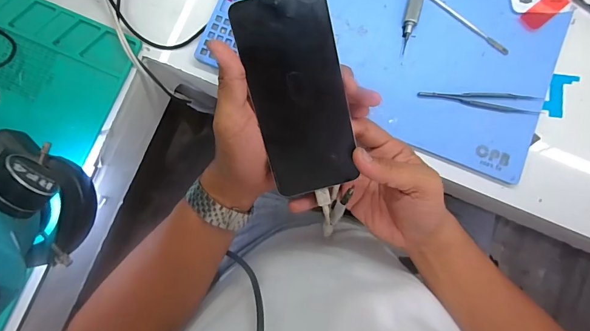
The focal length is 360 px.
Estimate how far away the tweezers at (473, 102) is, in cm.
39.0
